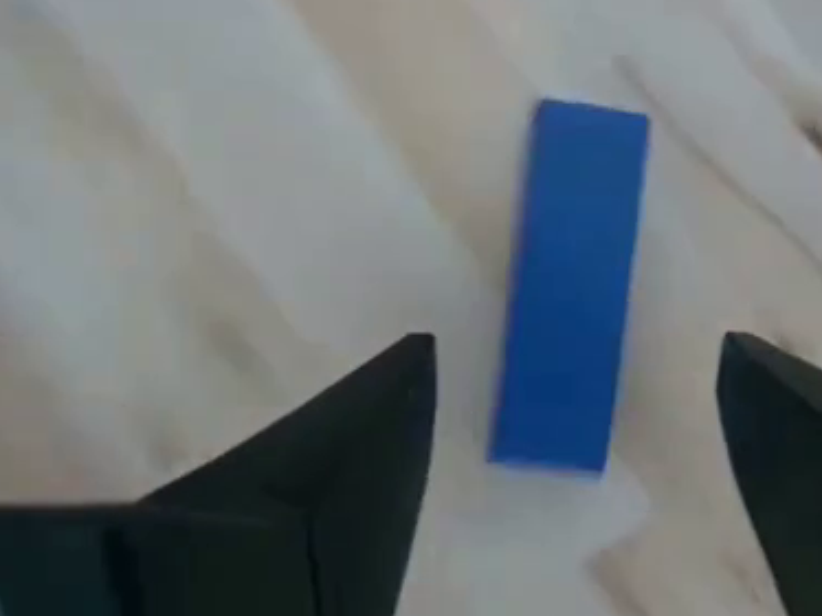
Q: In the wrist camera's image, what's the vertical gap between the blue block at (576, 232) and the gripper's pointing direction, in cm? Digits only. Positive means up.
A: 0.6
Q: Quick check: fingertips to the blue block at (576, 232), along the approach axis, how far, in cm? Digits only.
A: 4.5
